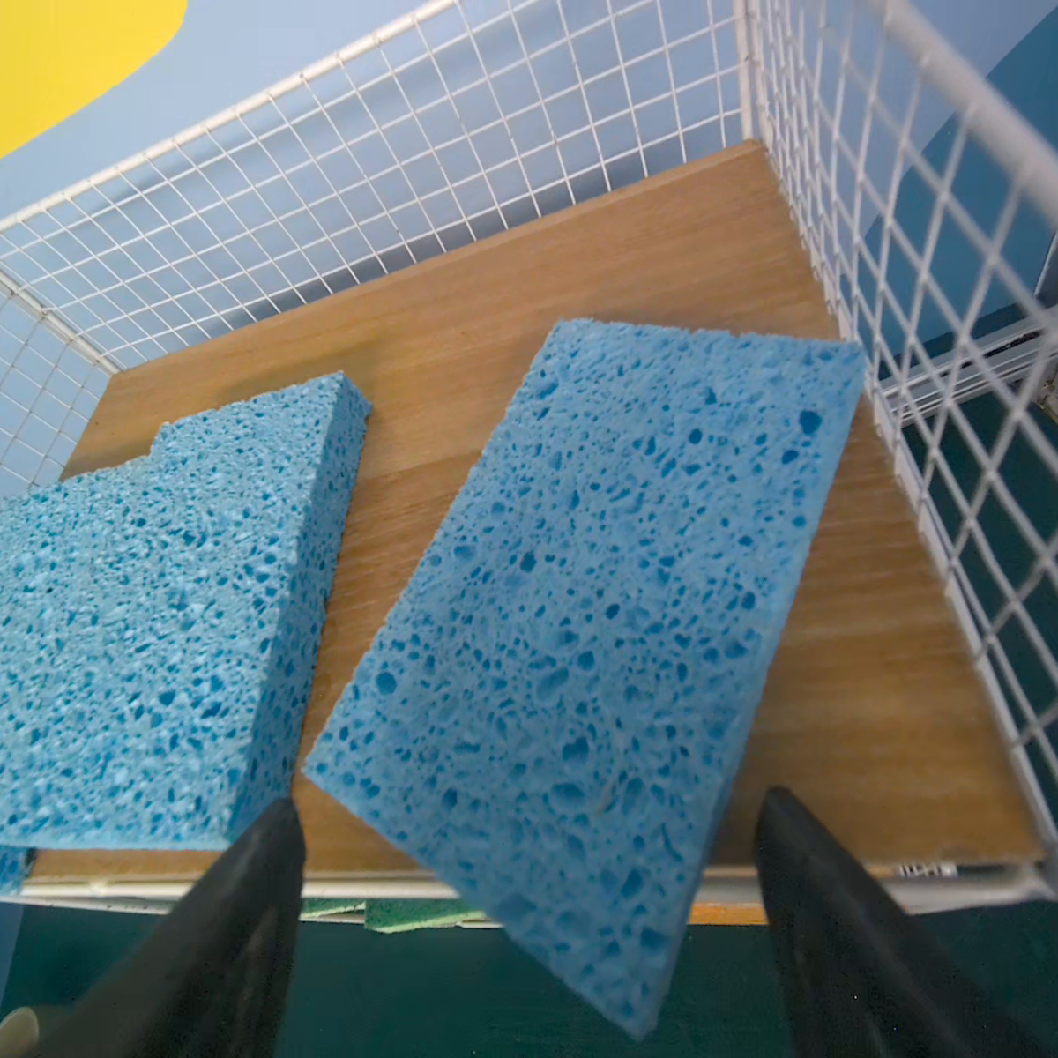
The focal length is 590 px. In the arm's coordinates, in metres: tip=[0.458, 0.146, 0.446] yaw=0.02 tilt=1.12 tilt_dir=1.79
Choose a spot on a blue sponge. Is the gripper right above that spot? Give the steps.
Blue sponge: at (532, 740)
Going straight down, the gripper lands at: (528, 843)
Error right in the image: about 0.001 m
Error up in the image: about 0.016 m
Image right, in the arm's axes = (cos(yaw), sin(yaw)) = (cos(0.02), sin(0.02)) = (1.000, 0.020)
Image up, in the arm's axes = (-sin(yaw), cos(yaw)) = (-0.020, 1.000)
Move = error right * image right + error up * image up = 0.001 * (1.000, 0.020) + 0.016 * (-0.020, 1.000) = (0.001, 0.016) m
Goal = tip + move = (0.458, 0.146) + (0.001, 0.016) = (0.459, 0.162) m
Distance to move = sqrt(0.001^2 + 0.016^2) = 0.016 m
Lined up (within 0.02 m)? 0.016 < 0.02, so yes
